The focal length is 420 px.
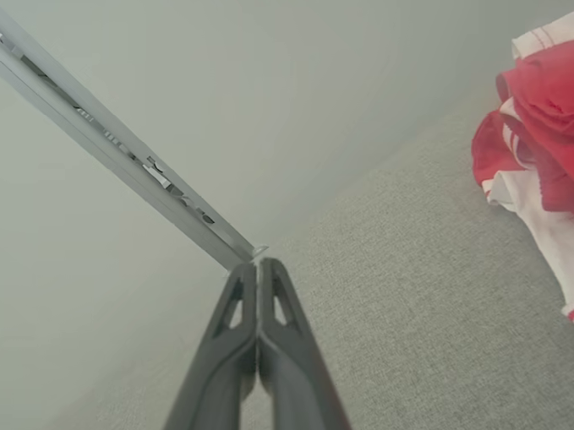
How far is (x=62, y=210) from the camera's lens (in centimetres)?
74.8

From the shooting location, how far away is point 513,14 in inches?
25.23

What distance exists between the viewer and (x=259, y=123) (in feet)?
2.30

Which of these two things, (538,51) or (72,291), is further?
(72,291)

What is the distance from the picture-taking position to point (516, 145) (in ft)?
0.93

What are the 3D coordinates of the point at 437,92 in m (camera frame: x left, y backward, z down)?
(-0.236, -0.687, -0.194)

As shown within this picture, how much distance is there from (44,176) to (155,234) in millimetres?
222

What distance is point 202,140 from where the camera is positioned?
2.323ft

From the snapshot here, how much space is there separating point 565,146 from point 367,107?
0.51 meters

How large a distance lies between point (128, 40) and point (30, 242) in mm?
433

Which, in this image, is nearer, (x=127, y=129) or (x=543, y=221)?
(x=543, y=221)

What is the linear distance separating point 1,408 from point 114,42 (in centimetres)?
92.3

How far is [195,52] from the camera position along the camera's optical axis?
2.126ft

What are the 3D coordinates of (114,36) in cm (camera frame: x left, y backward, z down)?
(26.7, -63.3, -27.6)

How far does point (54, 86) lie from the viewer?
0.68 meters

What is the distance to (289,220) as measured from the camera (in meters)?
0.77

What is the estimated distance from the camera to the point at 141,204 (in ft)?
2.47

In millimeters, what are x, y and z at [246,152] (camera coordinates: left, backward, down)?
(72, -720, -108)

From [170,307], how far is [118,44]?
0.51 m

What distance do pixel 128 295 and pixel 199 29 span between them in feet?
1.73
